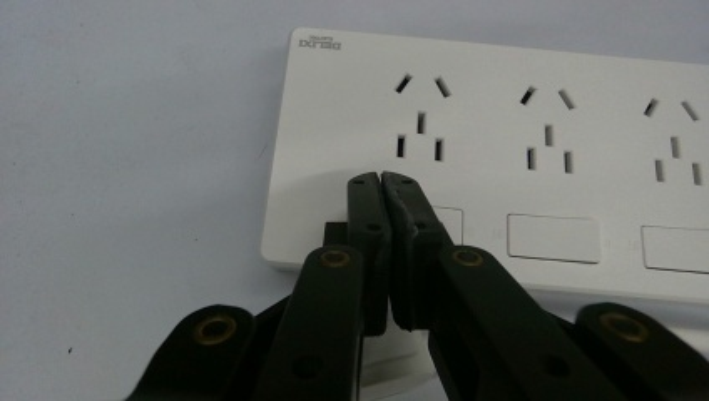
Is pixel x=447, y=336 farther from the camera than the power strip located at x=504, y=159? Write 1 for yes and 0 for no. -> 0
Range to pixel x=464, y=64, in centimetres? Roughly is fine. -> About 13 cm
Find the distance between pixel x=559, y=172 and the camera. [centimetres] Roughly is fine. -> About 12 cm
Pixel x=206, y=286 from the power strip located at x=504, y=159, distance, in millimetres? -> About 114 mm
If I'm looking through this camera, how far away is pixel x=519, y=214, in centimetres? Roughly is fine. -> About 12 cm
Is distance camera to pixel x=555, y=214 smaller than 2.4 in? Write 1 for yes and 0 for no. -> 0
